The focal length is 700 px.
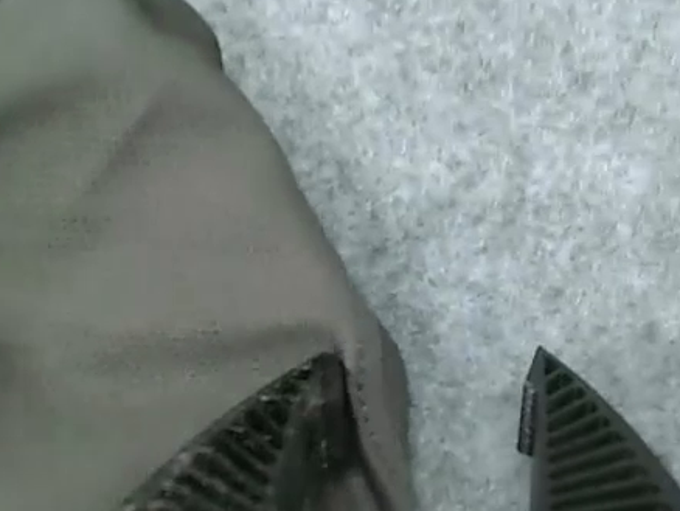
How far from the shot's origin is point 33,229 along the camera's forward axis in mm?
128

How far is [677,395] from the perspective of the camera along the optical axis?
0.138 m

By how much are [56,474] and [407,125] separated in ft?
0.298

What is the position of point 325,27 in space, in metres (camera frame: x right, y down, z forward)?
(-0.003, -0.043, 0.135)

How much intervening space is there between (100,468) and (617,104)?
119 millimetres

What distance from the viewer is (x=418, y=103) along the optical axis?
135mm

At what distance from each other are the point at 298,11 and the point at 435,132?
34mm

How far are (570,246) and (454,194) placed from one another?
0.025 meters

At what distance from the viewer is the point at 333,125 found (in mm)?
135

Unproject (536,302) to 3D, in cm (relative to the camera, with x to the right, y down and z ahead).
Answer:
(3.9, 0.9, 13.7)

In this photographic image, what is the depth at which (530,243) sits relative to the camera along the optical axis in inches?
5.37

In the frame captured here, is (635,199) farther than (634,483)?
Yes

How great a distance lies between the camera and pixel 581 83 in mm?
136

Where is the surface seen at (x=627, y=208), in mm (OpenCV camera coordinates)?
(57, -9, 137)

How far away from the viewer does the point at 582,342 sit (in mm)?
137

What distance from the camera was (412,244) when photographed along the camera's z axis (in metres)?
0.136

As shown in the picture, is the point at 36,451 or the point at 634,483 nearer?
the point at 634,483

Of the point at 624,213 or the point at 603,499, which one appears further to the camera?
the point at 624,213

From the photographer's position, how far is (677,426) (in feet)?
0.452

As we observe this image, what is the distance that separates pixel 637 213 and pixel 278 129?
0.072 meters

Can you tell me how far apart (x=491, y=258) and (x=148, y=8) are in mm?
76
